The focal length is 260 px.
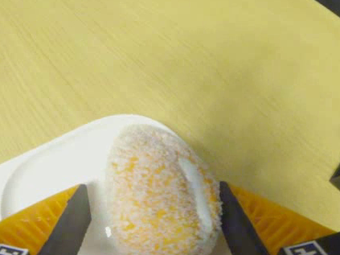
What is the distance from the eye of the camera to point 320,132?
0.210 m

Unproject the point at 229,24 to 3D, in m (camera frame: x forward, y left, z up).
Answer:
(0.249, -0.063, 0.120)

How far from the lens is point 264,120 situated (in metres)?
0.210

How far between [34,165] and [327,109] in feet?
0.827

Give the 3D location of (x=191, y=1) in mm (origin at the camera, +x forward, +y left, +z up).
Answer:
(259, -26, 158)

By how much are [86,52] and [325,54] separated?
255 millimetres

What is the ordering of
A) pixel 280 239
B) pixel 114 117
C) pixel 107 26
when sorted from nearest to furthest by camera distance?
pixel 280 239 → pixel 114 117 → pixel 107 26

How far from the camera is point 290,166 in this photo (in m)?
0.195

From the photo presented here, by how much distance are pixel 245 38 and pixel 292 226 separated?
0.212 meters

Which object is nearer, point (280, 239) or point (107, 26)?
point (280, 239)

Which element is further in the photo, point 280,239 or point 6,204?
point 6,204

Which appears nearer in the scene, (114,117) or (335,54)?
(114,117)

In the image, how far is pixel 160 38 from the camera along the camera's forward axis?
0.760ft

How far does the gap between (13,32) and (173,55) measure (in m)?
0.166

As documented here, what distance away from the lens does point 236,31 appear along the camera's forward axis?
0.809ft

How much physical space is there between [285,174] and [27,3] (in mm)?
325

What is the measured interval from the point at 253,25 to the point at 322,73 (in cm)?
9.6

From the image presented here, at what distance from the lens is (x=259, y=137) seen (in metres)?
0.203

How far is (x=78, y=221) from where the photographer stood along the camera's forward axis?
0.123 m

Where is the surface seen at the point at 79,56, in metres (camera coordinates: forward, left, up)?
(0.214, 0.080, 0.070)

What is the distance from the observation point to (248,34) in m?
0.247

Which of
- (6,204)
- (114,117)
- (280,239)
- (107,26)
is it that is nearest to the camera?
(280,239)

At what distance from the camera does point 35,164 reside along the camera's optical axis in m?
0.159
